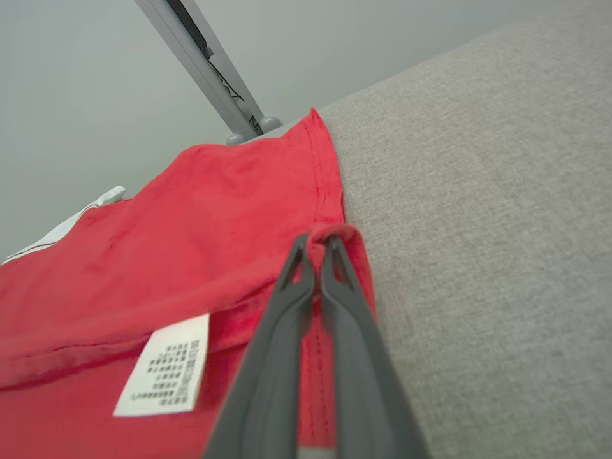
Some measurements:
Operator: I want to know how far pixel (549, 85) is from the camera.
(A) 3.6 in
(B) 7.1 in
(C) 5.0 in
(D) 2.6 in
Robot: (B)
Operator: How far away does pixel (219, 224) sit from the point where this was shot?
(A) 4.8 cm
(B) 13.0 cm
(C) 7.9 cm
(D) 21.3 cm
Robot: (D)
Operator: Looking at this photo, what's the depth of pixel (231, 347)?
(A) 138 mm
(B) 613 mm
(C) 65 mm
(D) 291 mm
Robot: (A)
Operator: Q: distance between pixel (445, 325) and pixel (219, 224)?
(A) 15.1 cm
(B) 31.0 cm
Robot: (A)
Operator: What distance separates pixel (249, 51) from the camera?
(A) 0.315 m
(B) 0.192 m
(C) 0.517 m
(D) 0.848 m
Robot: (C)
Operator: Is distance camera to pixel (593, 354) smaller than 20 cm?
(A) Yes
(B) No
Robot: (A)
